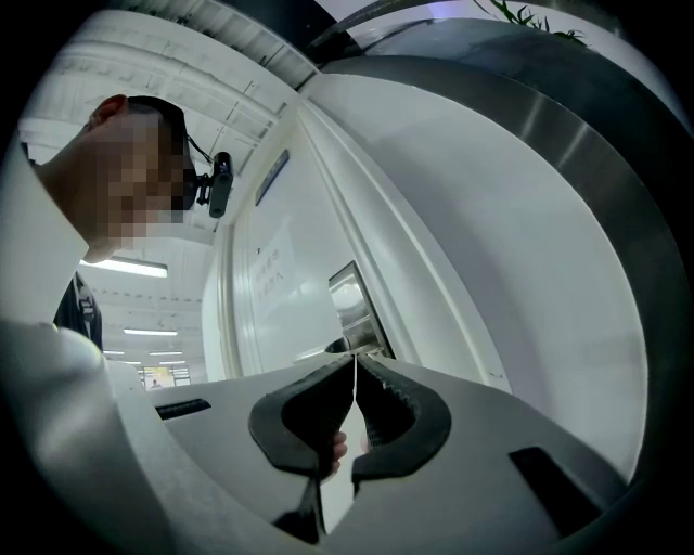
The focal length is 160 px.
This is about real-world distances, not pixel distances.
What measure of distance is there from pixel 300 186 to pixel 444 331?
1.683 ft

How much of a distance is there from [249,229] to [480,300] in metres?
0.871

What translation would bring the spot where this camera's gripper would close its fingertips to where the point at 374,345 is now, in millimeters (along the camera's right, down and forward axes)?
(43, 52, 126)

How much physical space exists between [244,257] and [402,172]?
29.86 inches

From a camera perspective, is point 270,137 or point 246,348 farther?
point 270,137

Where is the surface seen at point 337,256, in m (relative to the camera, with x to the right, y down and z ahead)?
(-0.025, -0.037, 0.318)

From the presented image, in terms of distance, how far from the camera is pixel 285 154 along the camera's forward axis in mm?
585

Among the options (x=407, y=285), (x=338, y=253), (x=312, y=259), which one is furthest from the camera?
(x=312, y=259)

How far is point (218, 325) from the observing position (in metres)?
0.722

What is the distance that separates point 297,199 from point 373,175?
1.016ft

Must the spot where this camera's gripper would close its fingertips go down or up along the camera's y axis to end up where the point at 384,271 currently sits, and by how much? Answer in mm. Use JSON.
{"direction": "up", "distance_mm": 58}

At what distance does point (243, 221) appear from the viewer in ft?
2.663

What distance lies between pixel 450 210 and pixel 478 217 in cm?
3.5

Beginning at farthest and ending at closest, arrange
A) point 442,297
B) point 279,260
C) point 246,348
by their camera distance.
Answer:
point 246,348 > point 279,260 > point 442,297

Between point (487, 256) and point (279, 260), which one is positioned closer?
point (487, 256)

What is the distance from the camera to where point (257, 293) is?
0.542 metres

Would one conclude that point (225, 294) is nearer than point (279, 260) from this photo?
No

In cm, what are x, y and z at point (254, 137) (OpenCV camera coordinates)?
(-72.4, -104.2, 90.9)

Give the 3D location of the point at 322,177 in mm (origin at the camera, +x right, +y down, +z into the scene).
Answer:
(-64, -225, 341)

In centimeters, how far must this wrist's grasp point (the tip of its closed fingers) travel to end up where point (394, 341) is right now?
11.6

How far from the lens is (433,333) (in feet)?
0.521

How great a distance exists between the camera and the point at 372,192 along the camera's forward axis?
0.739 feet

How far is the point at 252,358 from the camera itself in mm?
532

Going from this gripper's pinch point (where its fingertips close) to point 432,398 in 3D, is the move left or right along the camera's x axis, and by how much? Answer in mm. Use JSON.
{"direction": "right", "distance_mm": 39}

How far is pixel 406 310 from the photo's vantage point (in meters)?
0.187

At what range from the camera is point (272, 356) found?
435 mm

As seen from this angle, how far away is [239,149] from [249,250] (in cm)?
100.7
